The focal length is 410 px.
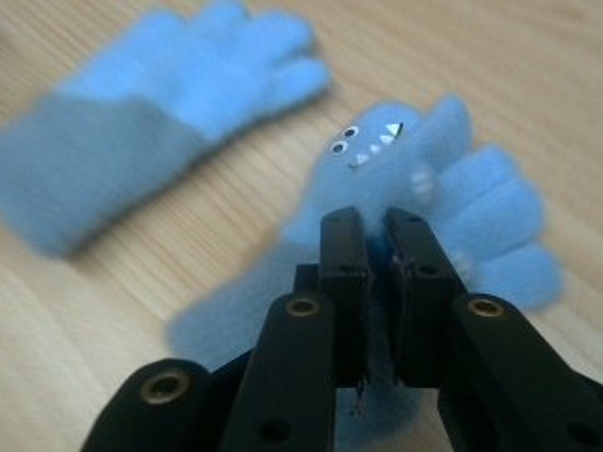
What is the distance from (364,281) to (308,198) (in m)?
0.05

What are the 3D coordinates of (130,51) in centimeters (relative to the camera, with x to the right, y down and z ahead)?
(-6.8, -7.0, 16.8)

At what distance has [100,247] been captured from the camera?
0.461 feet

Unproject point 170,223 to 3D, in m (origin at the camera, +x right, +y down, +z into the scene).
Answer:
(-0.044, -0.001, 0.143)

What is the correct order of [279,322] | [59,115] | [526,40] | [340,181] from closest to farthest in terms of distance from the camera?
[279,322]
[340,181]
[59,115]
[526,40]

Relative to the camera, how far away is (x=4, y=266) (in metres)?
0.14

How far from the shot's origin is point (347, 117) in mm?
158

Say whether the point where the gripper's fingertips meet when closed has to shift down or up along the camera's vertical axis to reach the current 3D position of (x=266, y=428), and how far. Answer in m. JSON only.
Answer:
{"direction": "down", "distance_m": 0.018}

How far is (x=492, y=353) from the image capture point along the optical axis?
0.06 meters

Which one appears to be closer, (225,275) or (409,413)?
(409,413)

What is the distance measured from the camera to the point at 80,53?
0.18m

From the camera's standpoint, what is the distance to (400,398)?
0.09 meters

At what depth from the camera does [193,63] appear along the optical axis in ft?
0.52

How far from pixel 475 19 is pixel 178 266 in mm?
164

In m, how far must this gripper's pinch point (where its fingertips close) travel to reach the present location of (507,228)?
0.04

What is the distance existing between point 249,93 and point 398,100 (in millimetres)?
58

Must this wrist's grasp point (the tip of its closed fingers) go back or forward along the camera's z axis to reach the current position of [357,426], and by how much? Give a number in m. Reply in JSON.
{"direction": "back", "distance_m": 0.020}

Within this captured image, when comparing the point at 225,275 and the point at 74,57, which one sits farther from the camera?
the point at 74,57

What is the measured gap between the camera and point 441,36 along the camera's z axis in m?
0.17

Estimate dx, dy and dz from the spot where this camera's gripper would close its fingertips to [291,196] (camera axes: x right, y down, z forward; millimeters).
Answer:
(-20, -17, 33)

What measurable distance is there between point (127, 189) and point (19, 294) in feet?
0.15

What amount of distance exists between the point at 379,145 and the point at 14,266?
0.12m

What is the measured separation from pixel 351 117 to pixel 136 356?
0.11m

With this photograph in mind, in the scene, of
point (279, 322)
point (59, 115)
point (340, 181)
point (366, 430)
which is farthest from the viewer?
point (59, 115)

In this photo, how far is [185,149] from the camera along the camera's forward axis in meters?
0.14

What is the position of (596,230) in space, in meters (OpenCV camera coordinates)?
(0.100, 0.002, 0.132)

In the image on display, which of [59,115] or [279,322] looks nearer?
[279,322]
